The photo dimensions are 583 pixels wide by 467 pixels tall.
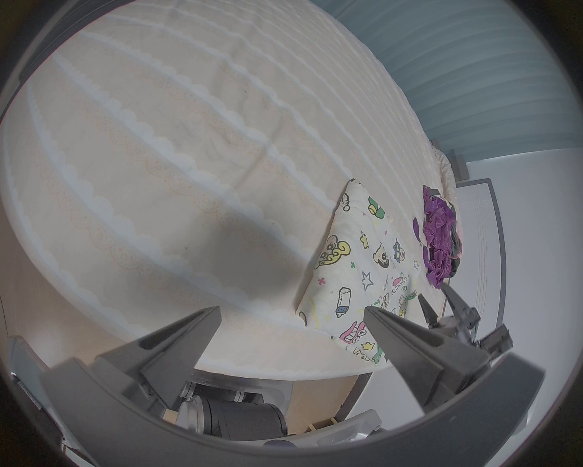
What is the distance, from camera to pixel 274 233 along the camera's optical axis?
0.17 metres

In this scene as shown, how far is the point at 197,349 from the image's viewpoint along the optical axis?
0.06m

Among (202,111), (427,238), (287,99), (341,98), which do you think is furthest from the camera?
(427,238)

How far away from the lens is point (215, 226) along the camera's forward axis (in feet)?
0.44

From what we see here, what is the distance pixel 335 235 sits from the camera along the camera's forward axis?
0.18m

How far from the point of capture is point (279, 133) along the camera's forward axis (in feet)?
0.58

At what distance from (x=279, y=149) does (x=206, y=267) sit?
15.1 centimetres

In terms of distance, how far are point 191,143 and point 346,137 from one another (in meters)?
0.25

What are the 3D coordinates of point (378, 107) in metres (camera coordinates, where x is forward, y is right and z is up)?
(0.360, 0.268, 0.384)

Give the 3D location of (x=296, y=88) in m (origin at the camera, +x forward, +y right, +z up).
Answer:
(0.197, 0.010, 0.232)

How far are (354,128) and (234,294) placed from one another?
34.4 centimetres

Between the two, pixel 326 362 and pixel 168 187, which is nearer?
pixel 168 187

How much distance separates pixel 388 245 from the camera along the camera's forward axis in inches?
9.37

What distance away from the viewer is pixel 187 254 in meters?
0.12

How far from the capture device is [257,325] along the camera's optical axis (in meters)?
0.15

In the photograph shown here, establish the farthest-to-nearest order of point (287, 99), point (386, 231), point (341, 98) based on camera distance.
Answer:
point (341, 98), point (386, 231), point (287, 99)

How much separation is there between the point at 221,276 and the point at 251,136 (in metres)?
0.15

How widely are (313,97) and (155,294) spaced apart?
0.34 meters

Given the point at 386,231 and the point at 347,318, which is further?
the point at 386,231

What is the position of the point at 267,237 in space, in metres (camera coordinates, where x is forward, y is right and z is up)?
(0.160, -0.023, -0.004)

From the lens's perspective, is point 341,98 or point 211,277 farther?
point 341,98

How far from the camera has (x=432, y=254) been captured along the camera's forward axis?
49.8 cm

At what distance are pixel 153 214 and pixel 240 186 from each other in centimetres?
8.4
